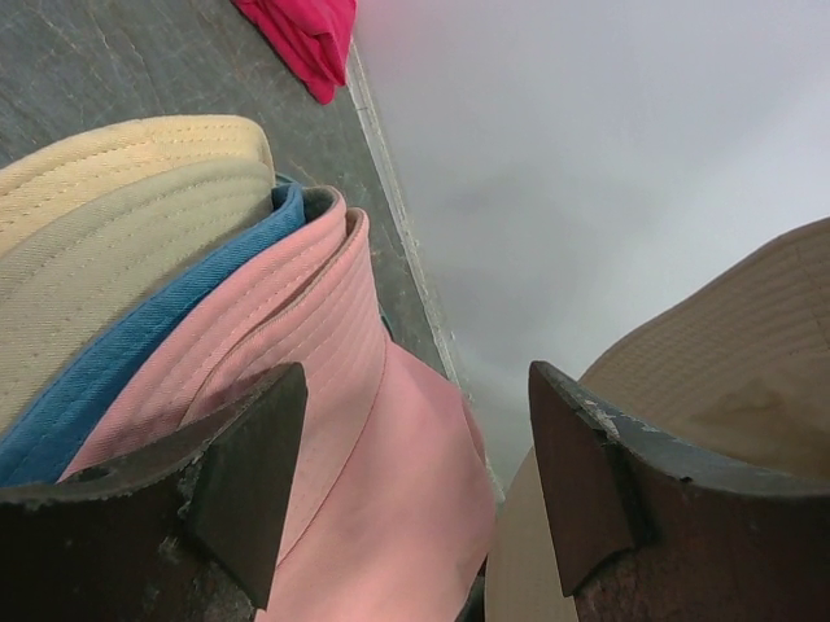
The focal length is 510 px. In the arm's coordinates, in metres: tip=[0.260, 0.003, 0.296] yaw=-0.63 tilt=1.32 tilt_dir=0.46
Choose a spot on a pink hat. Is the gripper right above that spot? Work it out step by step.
Pink hat: pixel (337, 415)
Where the gripper would land: (330, 376)
Offset right in the image ≈ 0.004 m
Offset up in the image ≈ -0.013 m
Image right, in the arm's axes = (cos(yaw), sin(yaw)) = (cos(-0.63), sin(-0.63)) = (0.808, -0.589)
Image up, in the arm's axes = (-sin(yaw), cos(yaw)) = (0.589, 0.808)
Move = offset right × image right + offset up × image up = 0.004 × (0.808, -0.589) + (-0.013) × (0.589, 0.808) = (-0.004, -0.013) m
Goal = tip + move = (0.260, 0.003) + (-0.004, -0.013) = (0.256, -0.010) m
Distance to move = √((-0.004)² + (-0.013)²) = 0.014 m
Lined up (within 0.02 m)? 0.014 < 0.02, so yes
